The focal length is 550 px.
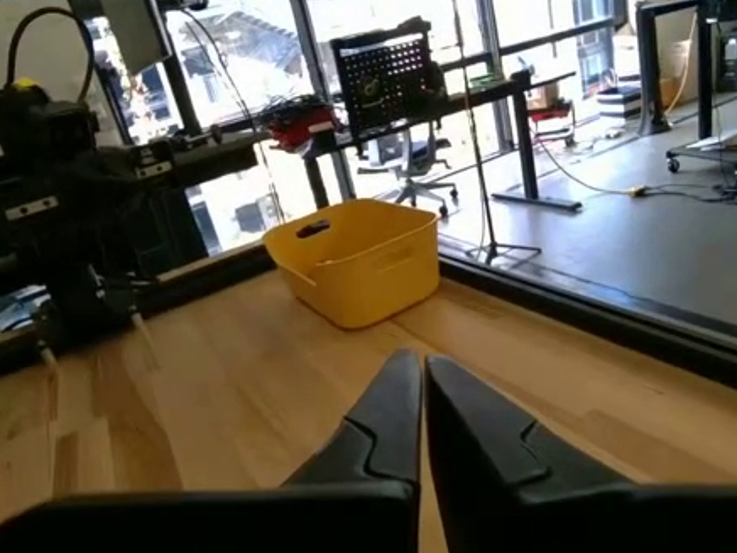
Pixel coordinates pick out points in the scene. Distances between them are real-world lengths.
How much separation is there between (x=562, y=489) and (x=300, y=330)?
52.5cm

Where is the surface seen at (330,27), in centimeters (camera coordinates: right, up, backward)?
(-25.6, 167.4, -369.2)

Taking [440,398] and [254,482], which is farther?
[254,482]

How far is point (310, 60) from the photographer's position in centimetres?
365.1

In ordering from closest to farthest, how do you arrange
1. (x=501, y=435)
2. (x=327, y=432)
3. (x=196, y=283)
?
(x=501, y=435), (x=327, y=432), (x=196, y=283)

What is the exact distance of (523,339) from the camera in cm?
45.4

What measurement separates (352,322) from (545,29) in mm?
4717

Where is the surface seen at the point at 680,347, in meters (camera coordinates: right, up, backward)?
(0.217, -0.049, -0.373)

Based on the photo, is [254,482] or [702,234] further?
[702,234]

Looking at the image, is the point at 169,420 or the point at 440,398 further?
the point at 169,420

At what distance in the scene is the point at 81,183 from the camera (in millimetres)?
517

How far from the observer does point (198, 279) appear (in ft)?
2.513

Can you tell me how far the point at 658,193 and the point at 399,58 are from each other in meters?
1.752

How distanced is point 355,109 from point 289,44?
1473 mm

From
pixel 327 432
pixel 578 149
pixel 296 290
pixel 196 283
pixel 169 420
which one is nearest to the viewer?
pixel 327 432

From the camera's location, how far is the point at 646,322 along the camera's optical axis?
404 mm

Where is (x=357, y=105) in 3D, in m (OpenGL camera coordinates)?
(-0.048, 0.761, -2.448)

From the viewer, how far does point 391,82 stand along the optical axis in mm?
2490

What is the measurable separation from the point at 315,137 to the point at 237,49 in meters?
1.365

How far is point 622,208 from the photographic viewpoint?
10.046 feet

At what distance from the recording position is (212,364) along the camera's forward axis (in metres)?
0.550

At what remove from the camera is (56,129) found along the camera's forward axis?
0.539m

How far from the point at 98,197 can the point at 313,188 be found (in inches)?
92.76
